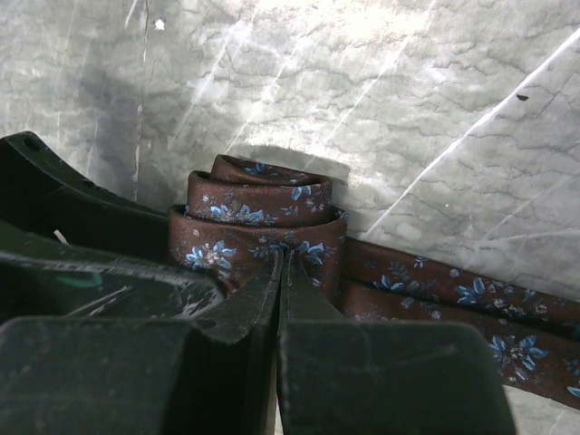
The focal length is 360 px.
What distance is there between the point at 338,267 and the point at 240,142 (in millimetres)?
76

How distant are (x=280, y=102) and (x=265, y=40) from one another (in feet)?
0.087

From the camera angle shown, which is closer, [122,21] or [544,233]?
[544,233]

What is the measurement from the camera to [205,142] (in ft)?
0.595

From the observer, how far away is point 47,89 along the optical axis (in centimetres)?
21.7

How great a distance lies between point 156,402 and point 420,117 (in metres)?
0.133

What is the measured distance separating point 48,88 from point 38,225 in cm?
9.5

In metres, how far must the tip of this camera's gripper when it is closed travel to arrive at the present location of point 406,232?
0.054

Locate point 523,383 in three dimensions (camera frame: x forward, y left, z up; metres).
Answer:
(0.138, -0.089, -0.066)

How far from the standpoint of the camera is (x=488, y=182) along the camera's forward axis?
13.4cm

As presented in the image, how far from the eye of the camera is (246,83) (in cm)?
16.1

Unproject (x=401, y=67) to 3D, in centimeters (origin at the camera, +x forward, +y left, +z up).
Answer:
(13.3, -4.0, 5.6)

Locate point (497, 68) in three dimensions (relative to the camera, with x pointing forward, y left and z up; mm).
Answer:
(121, -69, 51)

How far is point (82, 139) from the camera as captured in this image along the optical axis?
0.717 ft

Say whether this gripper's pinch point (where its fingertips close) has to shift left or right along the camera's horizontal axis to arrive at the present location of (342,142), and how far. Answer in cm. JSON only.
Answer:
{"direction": "right", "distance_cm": 2.5}

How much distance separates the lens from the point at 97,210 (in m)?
0.175

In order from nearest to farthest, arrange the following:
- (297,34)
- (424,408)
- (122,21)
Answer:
(424,408)
(297,34)
(122,21)

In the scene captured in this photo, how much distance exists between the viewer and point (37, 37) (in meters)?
0.207

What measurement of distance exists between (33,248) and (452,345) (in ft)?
0.496

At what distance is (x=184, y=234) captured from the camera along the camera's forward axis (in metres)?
0.151

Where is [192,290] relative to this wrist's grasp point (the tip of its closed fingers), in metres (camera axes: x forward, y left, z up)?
(0.001, 0.039, -0.013)

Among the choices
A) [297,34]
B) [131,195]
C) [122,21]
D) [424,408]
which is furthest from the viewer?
[131,195]

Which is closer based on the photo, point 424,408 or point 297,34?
point 424,408

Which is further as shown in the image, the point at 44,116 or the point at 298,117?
the point at 44,116

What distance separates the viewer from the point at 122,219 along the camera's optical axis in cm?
17.7

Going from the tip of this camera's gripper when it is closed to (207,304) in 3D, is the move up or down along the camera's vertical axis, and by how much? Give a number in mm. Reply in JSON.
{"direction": "down", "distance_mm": 20}

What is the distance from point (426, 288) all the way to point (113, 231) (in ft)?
0.500
